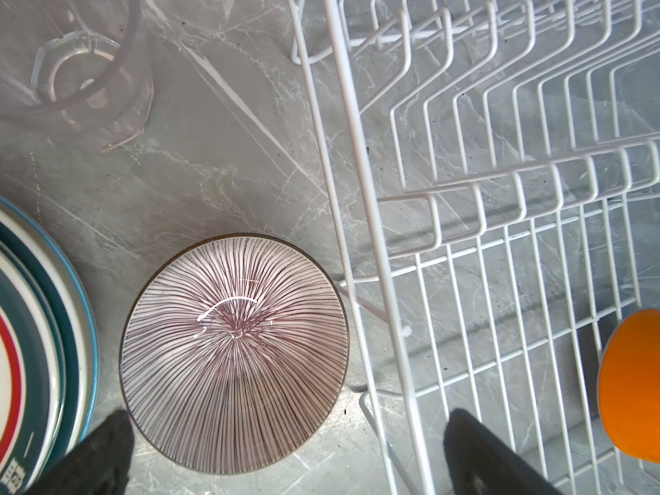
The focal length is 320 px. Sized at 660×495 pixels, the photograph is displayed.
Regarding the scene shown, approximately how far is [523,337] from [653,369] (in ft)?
0.27

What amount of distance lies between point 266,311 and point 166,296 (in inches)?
2.46

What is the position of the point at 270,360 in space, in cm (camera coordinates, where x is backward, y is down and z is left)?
(-20.5, 6.8, 4.0)

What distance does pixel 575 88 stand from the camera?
0.31m

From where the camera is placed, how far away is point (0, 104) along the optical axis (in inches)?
6.31

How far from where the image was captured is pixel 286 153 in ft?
0.72

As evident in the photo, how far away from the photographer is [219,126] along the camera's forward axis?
20.4cm

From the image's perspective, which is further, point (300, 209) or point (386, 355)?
point (386, 355)

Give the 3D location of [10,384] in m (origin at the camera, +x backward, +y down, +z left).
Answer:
(-0.143, 0.065, 0.161)

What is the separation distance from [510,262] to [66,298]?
316 millimetres

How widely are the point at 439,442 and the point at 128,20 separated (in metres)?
0.36

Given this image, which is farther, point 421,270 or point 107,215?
point 421,270

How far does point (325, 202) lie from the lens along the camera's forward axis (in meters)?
0.23

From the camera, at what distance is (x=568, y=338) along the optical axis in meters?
0.32

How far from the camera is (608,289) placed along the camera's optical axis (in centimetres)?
33.4

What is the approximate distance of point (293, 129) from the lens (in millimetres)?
222

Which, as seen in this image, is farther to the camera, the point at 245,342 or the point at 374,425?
the point at 374,425

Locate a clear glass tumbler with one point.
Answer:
(81, 71)
